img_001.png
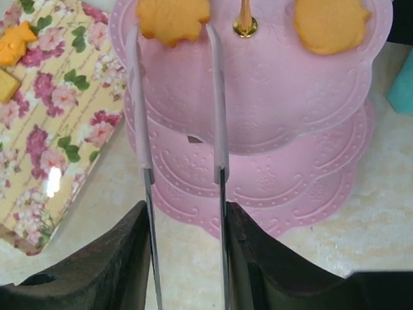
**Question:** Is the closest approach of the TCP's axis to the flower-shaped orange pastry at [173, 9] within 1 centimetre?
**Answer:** no

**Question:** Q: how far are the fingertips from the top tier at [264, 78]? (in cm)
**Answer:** 9.7 centimetres

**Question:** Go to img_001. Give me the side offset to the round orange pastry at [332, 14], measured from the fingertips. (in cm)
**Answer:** right: 7.5 centimetres

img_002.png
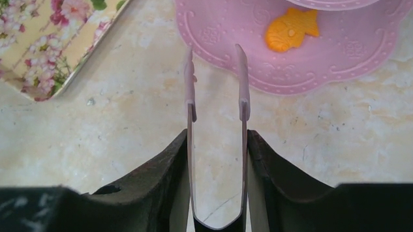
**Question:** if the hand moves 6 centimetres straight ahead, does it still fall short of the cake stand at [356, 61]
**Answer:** yes

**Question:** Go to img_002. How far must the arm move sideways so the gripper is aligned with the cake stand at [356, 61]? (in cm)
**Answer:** right: 13.1 centimetres

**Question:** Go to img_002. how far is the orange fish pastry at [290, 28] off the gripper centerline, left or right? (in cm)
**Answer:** right: 6.7 centimetres

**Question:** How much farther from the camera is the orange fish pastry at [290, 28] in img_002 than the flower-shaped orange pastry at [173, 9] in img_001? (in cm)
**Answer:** 7.5 centimetres

